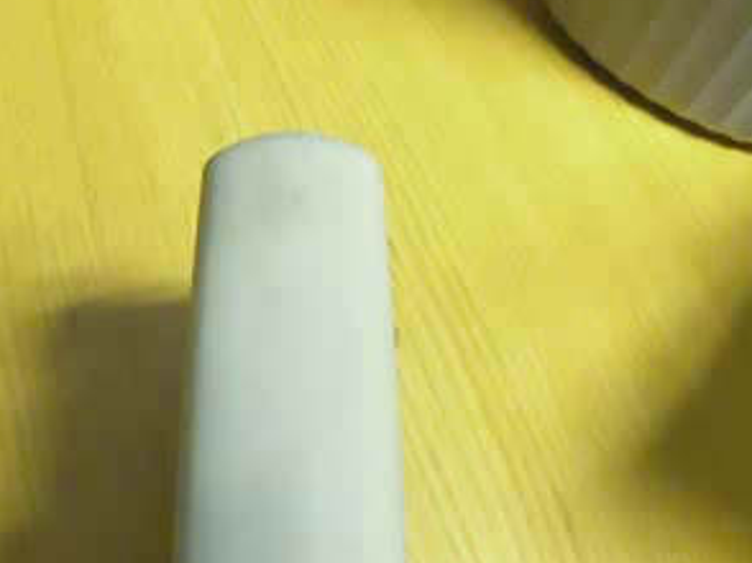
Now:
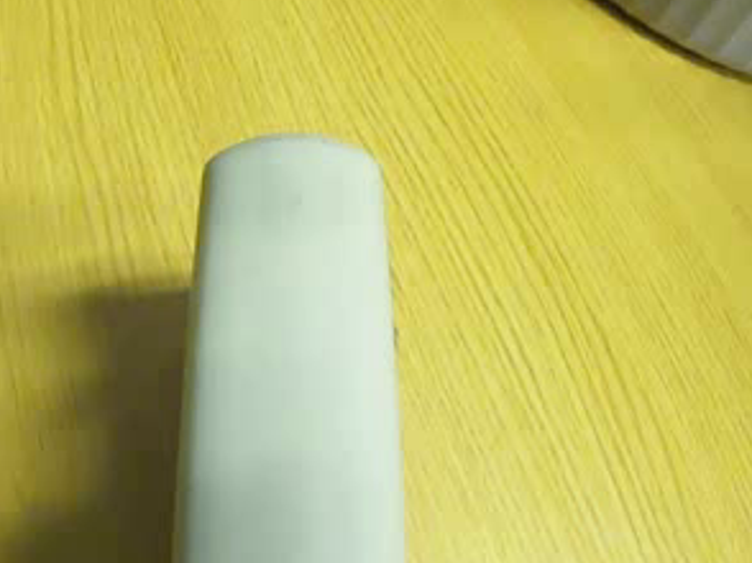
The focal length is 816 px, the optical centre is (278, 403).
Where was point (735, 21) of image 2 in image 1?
[745, 82]
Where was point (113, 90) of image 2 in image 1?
[18, 218]
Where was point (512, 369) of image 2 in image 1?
[441, 538]
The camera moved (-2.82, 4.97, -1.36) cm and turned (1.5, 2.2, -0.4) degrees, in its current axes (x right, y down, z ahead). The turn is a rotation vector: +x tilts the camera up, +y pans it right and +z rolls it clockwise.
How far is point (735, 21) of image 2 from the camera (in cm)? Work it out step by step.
Match in image 1: (745, 82)
Lens distortion: too large to triangulate
Estimated depth ≈ 25.0 cm
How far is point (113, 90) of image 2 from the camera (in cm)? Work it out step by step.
Match in image 1: (18, 218)
Lens distortion: too large to triangulate
Estimated depth ≈ 21.1 cm
